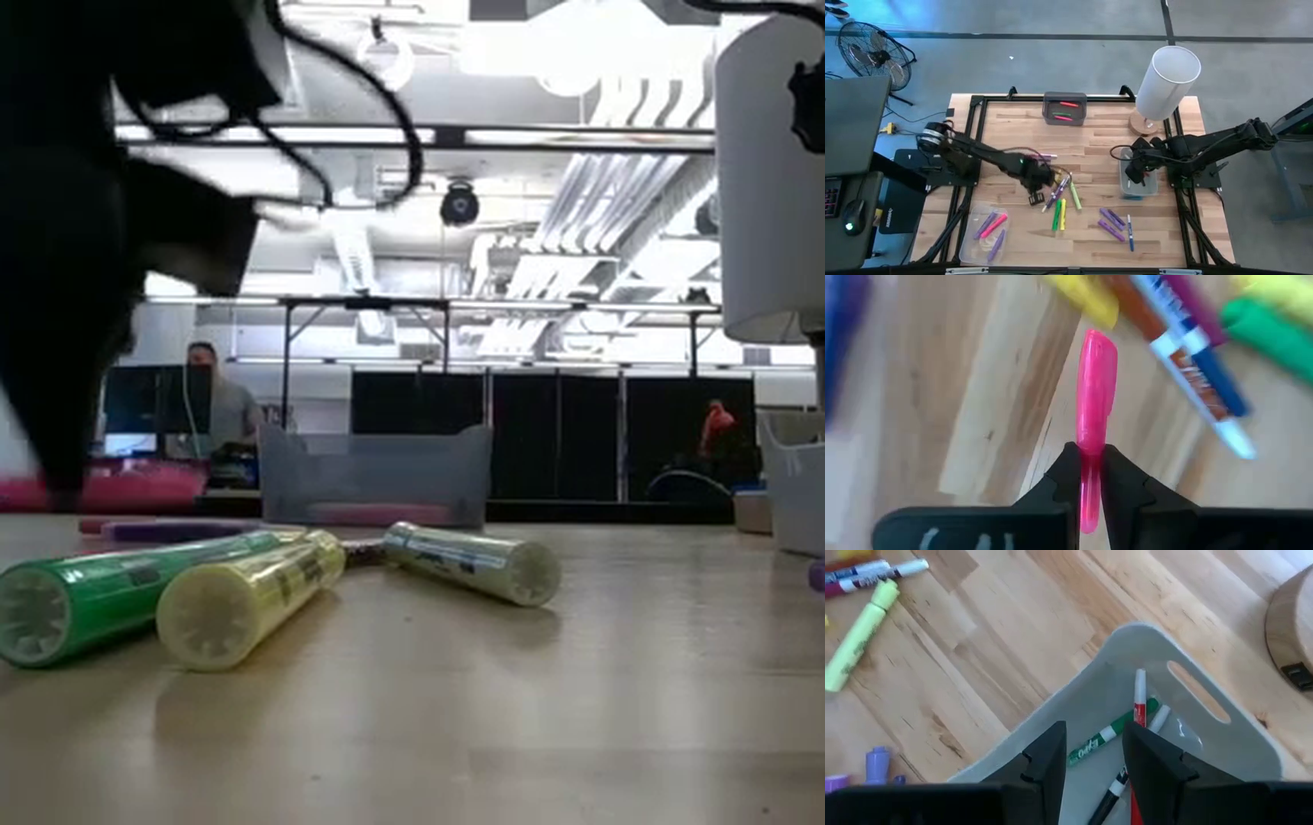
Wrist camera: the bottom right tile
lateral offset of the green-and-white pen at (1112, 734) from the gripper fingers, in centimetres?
2.4 centimetres right.
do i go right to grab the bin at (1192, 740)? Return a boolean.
True
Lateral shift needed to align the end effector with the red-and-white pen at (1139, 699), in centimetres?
4.6 centimetres right.
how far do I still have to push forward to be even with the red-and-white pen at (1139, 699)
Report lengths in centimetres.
9.9 centimetres.
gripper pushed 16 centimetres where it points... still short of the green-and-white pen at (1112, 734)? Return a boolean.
False
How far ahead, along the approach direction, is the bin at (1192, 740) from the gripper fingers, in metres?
0.094 metres.
